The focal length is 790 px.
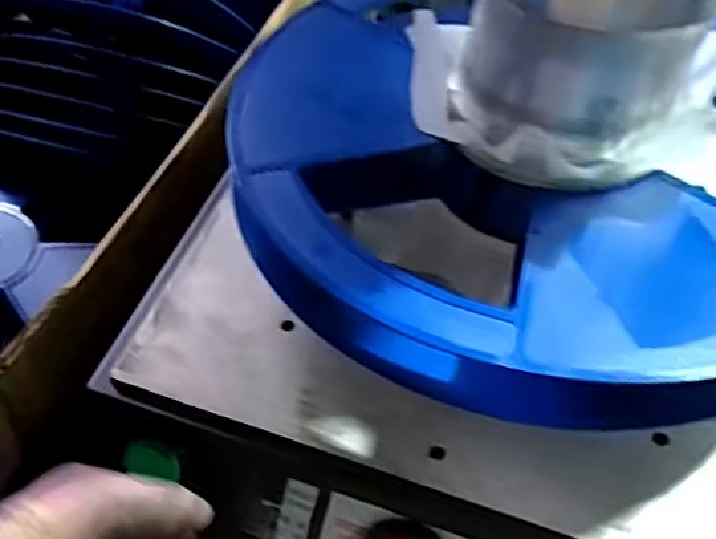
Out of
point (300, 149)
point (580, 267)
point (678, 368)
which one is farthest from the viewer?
point (300, 149)

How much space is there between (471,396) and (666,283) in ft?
0.315

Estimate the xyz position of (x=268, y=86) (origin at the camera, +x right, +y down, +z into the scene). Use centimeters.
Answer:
(-5.2, -9.6, 45.0)

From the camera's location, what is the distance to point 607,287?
0.369m

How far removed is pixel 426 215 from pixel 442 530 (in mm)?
169

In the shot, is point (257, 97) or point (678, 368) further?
point (257, 97)

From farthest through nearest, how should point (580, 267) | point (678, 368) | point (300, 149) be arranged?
point (300, 149) → point (580, 267) → point (678, 368)

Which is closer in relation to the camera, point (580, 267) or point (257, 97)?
point (580, 267)

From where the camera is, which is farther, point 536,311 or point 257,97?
point 257,97

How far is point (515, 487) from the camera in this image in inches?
15.47

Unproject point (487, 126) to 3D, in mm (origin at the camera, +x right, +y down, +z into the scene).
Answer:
(57, -64, 405)

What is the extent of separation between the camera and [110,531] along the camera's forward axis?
0.281 m

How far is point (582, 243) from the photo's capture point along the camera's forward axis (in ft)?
1.262

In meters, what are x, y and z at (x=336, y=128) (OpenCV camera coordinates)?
(-0.014, -0.070, 0.427)

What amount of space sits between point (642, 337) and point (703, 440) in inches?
4.37

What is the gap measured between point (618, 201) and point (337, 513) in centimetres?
20.1

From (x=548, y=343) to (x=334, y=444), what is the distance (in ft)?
0.403

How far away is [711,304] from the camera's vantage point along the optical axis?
1.205 feet

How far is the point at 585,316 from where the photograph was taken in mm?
352

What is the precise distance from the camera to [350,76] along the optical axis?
1.507 ft

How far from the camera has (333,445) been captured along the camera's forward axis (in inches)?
15.76

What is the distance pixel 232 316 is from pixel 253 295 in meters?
0.019

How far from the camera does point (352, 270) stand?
35.9 cm
